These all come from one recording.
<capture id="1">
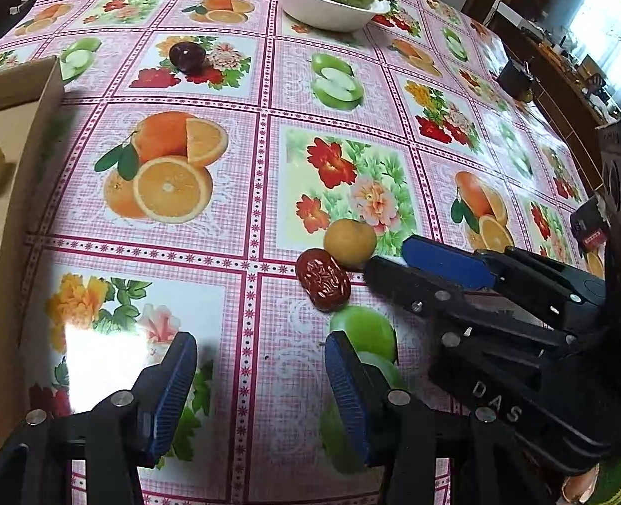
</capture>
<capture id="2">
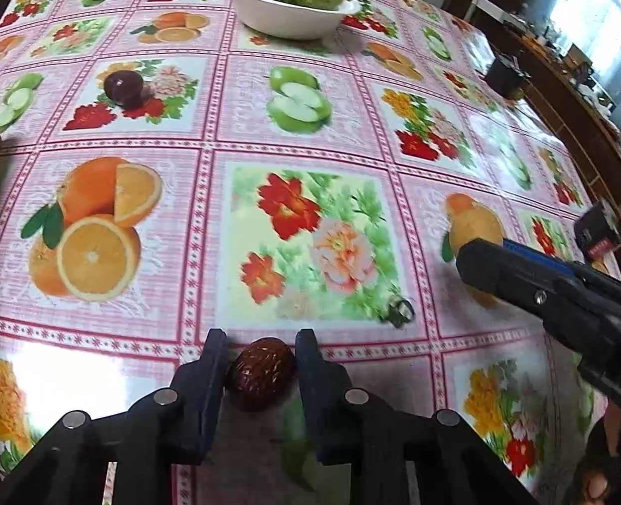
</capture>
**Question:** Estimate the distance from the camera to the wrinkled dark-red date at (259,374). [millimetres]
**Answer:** 109 millimeters, roughly.

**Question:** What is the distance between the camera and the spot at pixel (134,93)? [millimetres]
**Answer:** Roughly 165 millimeters from the viewpoint.

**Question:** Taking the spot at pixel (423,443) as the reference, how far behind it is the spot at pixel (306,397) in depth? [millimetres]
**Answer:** Close to 21 millimeters.

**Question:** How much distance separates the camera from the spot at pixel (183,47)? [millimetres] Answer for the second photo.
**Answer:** It's roughly 217 millimeters from the lens.

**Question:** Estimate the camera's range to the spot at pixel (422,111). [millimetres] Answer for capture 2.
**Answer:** Approximately 258 millimeters.

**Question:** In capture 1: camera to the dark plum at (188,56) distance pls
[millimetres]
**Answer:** The dark plum at (188,56) sits about 191 millimeters away.

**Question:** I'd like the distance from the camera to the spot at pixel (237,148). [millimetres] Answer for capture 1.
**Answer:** Looks like 183 millimeters.

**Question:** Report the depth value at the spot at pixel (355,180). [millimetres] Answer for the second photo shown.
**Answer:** Its depth is about 188 millimeters.

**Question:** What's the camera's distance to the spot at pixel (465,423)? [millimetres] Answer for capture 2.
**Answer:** The spot at pixel (465,423) sits about 68 millimeters away.

